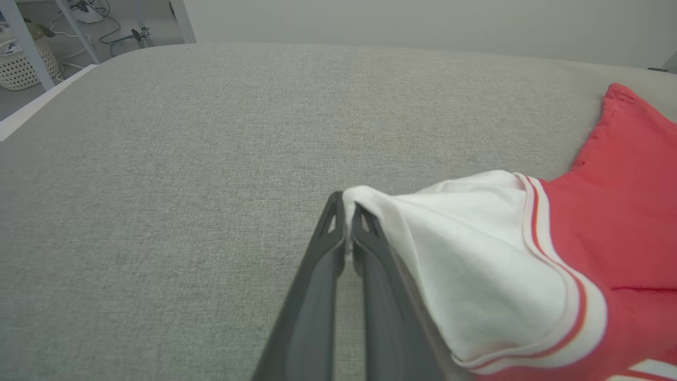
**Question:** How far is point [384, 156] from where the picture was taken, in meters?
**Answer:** 0.211 m, roughly.

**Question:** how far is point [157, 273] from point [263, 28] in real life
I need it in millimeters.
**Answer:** roughly 584 mm

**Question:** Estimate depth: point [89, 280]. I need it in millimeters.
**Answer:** The camera is 145 mm from point [89, 280].

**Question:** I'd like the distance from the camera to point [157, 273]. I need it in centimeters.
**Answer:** Roughly 14.9 cm.

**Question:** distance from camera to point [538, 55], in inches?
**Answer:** Somewhere near 23.3 in.

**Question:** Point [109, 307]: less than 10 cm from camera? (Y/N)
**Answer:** N

